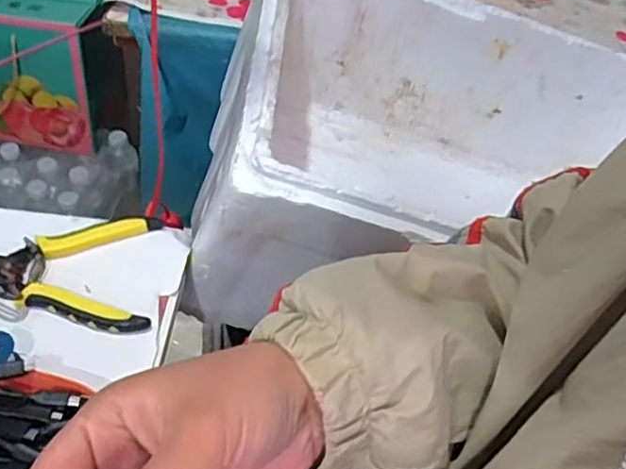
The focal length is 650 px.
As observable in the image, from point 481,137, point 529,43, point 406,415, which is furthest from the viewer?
point 481,137

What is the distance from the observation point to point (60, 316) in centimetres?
47.6

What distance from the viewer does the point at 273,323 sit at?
0.29 m

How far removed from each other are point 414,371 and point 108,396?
0.13 meters

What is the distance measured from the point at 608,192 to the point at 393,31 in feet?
1.54

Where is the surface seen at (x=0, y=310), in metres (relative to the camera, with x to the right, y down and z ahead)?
(-0.235, 0.058, 0.473)

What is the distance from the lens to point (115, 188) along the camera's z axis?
1089 millimetres

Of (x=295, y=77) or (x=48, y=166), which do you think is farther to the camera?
(x=48, y=166)

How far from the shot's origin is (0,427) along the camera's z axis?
360 mm

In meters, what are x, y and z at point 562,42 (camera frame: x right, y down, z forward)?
(0.273, -0.211, 0.722)

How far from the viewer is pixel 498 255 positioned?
0.38 meters

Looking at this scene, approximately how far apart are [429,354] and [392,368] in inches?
0.71

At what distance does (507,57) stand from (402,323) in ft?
1.77

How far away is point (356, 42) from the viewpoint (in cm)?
72.5

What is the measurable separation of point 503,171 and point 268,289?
43.0cm

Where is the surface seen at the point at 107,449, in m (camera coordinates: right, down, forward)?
(-0.076, 0.080, 0.240)

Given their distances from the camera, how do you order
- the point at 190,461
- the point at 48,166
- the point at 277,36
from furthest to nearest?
the point at 48,166 → the point at 277,36 → the point at 190,461

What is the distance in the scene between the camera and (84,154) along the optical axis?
101.9cm

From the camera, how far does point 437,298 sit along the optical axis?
325 mm

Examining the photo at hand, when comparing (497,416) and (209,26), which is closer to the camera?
(497,416)

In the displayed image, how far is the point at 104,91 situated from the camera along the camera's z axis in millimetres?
1052

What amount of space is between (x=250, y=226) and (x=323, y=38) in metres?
0.33

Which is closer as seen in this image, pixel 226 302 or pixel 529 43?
pixel 226 302
